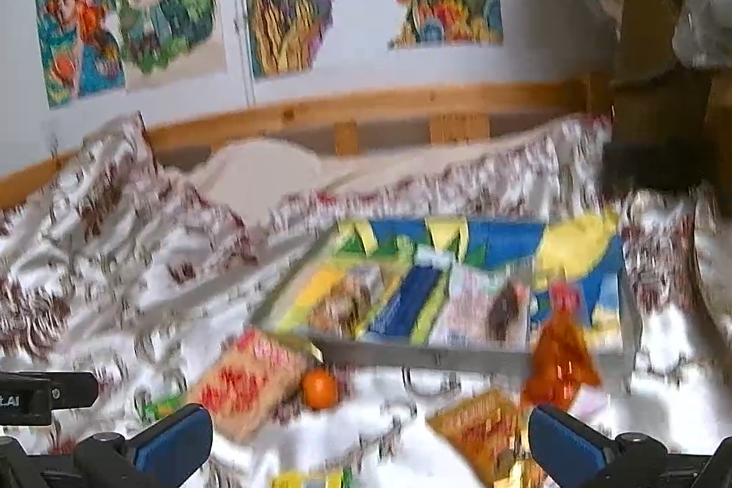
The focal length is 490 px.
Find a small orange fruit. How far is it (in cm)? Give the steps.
Location: (319, 383)
Endpoints: (320, 368), (320, 410)
Size in pixels = 410 - 368 = 42 px
Physical size: about 3.6 cm
Distance from the camera = focal length * physical size / size in pixels = 490 * 3.6 / 42 = 42.0 cm
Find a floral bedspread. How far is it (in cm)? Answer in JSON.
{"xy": [122, 277], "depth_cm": 60.2}
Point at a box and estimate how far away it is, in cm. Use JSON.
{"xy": [581, 250], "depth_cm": 53.3}
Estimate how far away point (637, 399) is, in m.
0.33
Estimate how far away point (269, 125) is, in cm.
94.7
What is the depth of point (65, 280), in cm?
58.7
